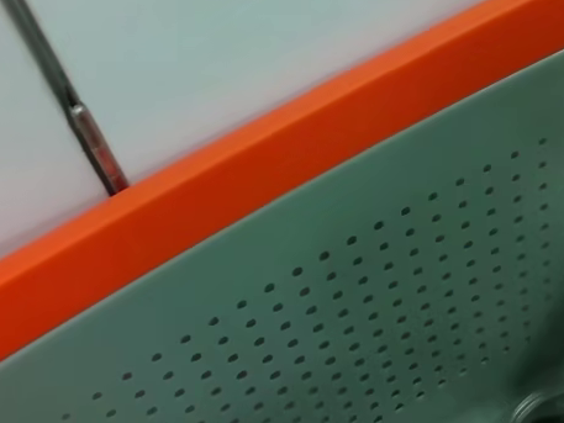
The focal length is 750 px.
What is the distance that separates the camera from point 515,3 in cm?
21.2

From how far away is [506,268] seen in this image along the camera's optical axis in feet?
0.914

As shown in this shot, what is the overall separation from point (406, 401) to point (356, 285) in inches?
3.09

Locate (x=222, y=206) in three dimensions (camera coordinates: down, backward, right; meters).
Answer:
(-0.001, -0.207, -0.016)

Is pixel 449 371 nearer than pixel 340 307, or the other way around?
pixel 340 307

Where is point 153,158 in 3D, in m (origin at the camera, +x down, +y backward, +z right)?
(-0.014, -0.203, -0.035)

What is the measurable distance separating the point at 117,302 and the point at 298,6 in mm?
94

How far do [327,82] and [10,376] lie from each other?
0.119 meters

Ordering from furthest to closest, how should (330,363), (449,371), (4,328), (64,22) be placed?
(449,371), (330,363), (4,328), (64,22)

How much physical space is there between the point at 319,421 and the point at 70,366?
0.110 m

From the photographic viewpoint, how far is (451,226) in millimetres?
252

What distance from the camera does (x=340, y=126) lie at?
20.9 cm

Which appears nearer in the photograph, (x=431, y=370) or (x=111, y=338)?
(x=111, y=338)

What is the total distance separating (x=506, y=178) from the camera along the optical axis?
0.249 m

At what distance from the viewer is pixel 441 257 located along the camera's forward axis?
263mm

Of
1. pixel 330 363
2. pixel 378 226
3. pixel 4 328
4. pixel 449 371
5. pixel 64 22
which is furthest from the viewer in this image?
pixel 449 371

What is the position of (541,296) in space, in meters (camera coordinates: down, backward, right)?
(0.033, -0.298, 0.101)

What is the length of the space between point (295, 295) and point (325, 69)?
0.073 meters

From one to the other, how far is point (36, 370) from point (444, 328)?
151mm

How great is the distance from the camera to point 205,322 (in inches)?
8.94

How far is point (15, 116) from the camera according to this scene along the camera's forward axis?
0.182m

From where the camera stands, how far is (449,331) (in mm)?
288

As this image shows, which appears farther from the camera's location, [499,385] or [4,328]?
[499,385]
